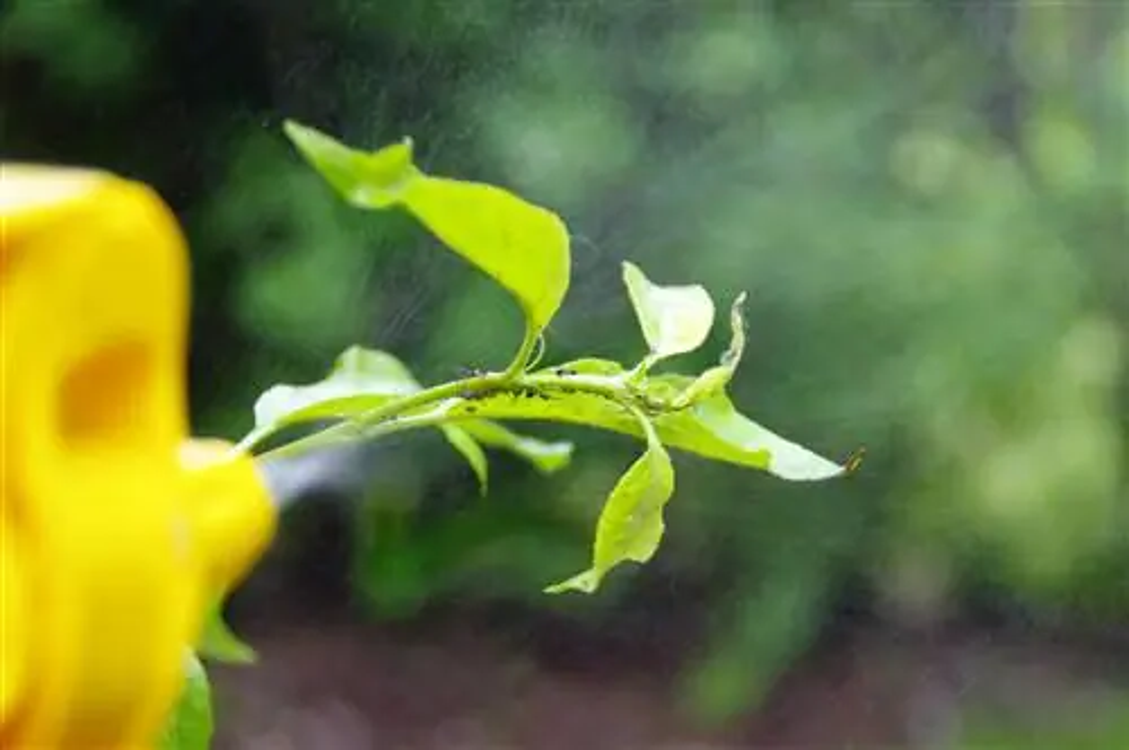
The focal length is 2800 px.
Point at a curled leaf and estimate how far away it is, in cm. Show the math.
Pixel: (628, 516)
Endpoints: (588, 592), (664, 450)
Size in pixels = √((664 − 588)² + (592 − 450)²) = 161 px
Physical size ≈ 3.0 cm
Depth = focal length × physical size / size in pixels = 2800 × 3.0 / 161 = 52.2 cm
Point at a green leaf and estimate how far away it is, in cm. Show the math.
Pixel: (671, 430)
Endpoints: (441, 407), (843, 471)
Size in pixels = √((843 − 441)² + (471 − 407)²) = 407 px
Physical size ≈ 7.6 cm
Depth = focal length × physical size / size in pixels = 2800 × 7.6 / 407 = 52.3 cm
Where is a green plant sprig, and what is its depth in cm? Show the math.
Pixel: (531, 385)
Endpoints: (287, 132), (838, 475)
Size in pixels = √((838 − 287)² + (475 − 132)²) = 649 px
Physical size ≈ 12.0 cm
Depth = focal length × physical size / size in pixels = 2800 × 12.0 / 649 = 51.8 cm
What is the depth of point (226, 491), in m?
0.423
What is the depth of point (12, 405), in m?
0.379
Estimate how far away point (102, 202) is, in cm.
37.0
